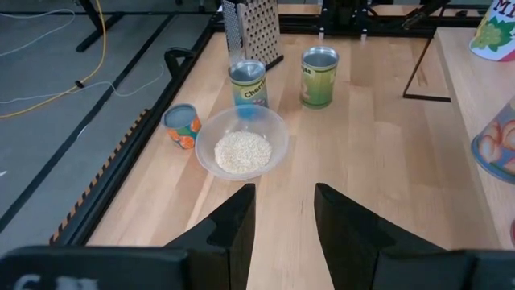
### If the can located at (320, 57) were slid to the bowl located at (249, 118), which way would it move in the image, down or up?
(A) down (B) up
A

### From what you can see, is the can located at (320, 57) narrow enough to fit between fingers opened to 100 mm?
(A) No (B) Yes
B

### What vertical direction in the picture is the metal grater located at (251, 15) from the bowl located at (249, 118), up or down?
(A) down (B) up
B

